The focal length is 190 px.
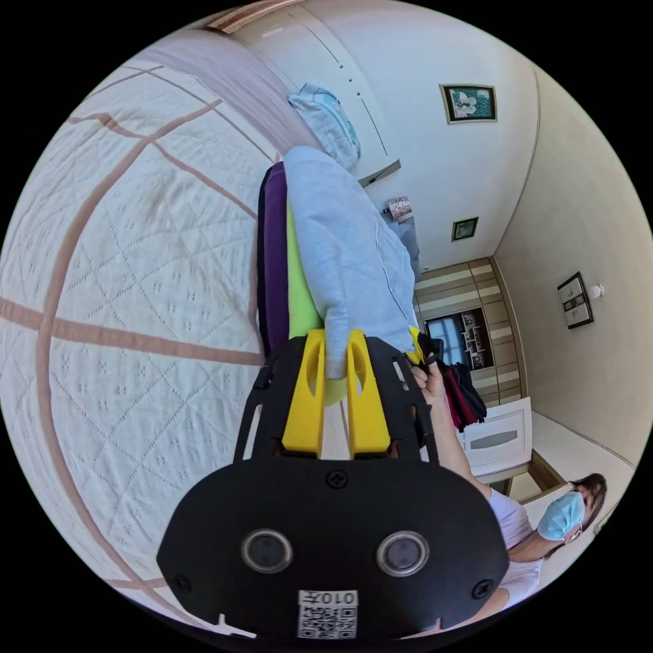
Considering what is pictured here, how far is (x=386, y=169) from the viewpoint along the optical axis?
207.6 cm

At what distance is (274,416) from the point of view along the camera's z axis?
2.78 inches

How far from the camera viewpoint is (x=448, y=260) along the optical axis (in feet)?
14.378

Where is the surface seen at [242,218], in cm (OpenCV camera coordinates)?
(-13.4, -17.7, 24.4)

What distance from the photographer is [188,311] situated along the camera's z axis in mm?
163

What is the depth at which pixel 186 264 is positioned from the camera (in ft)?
0.534

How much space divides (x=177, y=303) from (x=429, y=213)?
403.0cm

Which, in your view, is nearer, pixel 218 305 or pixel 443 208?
pixel 218 305

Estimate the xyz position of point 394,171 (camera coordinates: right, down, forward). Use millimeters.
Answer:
(941, -2384, 2100)

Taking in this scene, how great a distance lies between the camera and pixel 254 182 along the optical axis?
0.891 feet

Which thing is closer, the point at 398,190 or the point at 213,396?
the point at 213,396

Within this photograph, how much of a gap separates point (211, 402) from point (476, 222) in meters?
4.849

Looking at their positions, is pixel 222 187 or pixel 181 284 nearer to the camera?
pixel 181 284

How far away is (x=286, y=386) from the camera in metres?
0.083

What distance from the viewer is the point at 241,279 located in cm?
23.5

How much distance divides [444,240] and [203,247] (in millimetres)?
4803

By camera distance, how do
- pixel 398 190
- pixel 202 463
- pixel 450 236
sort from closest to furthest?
pixel 202 463, pixel 398 190, pixel 450 236

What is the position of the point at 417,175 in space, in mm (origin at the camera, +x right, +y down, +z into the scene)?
(1332, -2399, 2108)

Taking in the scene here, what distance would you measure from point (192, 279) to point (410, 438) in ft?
0.752

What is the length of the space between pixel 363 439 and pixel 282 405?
0.035m

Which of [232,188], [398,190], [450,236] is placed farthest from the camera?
[450,236]

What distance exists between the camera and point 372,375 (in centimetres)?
8.9

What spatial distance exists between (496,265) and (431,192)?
3383 mm
